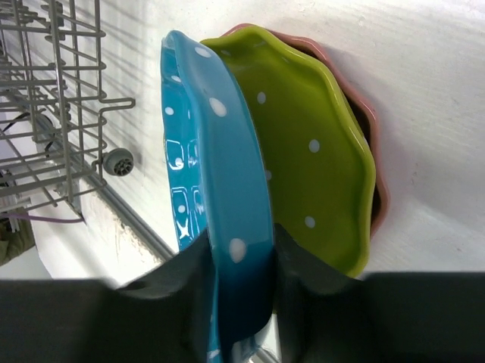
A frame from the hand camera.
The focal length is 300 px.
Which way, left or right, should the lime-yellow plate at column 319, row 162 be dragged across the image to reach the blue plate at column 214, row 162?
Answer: left
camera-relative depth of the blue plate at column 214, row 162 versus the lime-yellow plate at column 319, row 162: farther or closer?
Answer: closer
